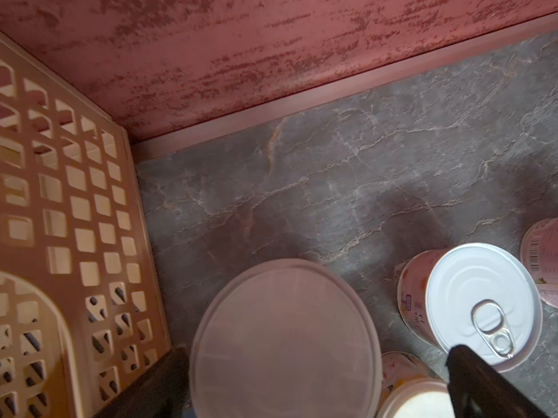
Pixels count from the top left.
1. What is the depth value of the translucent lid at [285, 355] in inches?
Around 3.6 in.
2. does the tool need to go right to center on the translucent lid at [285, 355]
No.
